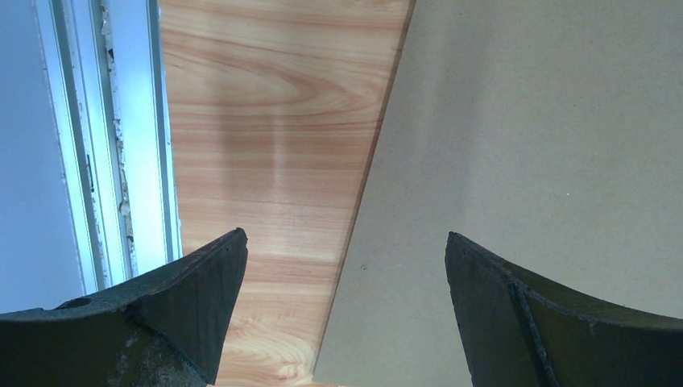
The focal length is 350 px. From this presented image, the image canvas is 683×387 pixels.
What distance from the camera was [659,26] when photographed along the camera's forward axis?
19.3 centimetres

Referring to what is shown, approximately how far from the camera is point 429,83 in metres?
0.195

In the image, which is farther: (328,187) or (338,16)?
(328,187)

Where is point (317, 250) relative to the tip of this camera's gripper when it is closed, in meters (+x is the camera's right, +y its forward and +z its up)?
(-0.018, 0.077, -0.017)

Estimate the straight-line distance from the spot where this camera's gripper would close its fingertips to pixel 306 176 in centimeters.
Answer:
7.1

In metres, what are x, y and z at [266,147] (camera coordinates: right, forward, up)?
(-0.047, 0.201, 0.029)

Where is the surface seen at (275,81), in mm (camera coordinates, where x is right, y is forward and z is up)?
(-39, 190, 63)

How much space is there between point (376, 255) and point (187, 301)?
151mm

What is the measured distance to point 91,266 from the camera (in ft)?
0.788

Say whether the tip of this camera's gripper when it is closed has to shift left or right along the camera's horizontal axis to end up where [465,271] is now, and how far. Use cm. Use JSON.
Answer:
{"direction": "right", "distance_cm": 4.3}

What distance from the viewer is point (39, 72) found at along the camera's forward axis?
0.639 ft

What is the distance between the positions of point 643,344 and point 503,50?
18.0 centimetres

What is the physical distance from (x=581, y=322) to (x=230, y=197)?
0.187m

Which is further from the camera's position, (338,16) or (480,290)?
(338,16)

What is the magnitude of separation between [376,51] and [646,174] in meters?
0.194

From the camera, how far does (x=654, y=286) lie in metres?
0.256

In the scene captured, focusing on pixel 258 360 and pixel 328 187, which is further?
pixel 258 360

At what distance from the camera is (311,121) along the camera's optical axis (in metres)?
0.198

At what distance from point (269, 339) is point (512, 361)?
196 millimetres

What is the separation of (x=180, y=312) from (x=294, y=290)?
151 millimetres

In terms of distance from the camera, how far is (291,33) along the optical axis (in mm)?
182

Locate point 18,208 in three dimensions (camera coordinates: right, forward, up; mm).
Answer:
(-191, 200, -7)

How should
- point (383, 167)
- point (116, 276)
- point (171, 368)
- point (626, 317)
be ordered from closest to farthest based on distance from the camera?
1. point (626, 317)
2. point (171, 368)
3. point (383, 167)
4. point (116, 276)

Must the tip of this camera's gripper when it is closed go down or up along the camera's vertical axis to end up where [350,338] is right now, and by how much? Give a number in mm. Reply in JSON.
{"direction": "down", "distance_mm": 85}

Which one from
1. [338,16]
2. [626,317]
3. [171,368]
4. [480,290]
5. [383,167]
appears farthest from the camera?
[383,167]

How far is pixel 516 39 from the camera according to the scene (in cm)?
19.0

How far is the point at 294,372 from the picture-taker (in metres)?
0.260
